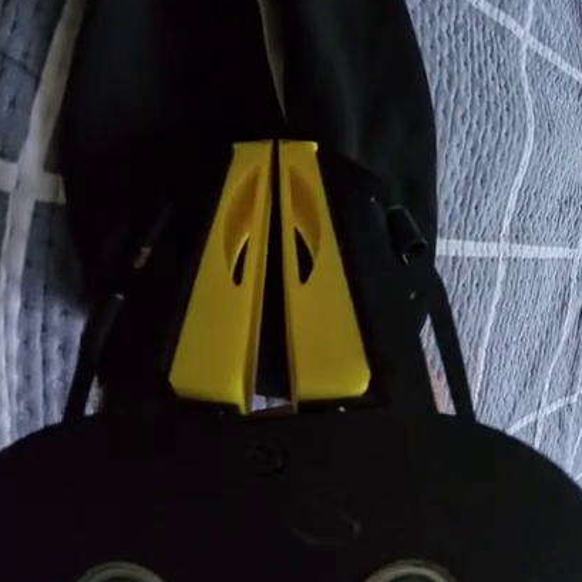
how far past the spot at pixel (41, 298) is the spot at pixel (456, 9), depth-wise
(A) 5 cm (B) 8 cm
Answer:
(A)
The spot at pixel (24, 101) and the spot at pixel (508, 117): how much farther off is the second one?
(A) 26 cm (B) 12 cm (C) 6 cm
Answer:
(B)
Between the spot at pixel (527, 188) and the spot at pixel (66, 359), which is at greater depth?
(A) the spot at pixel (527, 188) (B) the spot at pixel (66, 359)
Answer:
(A)
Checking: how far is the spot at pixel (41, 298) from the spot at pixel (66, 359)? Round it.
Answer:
3 cm.
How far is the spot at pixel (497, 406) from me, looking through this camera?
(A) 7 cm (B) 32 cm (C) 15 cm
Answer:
(B)
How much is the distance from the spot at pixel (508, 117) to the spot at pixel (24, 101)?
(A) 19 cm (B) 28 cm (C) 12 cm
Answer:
(B)
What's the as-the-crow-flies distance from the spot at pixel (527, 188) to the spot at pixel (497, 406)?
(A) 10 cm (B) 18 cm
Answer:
(B)
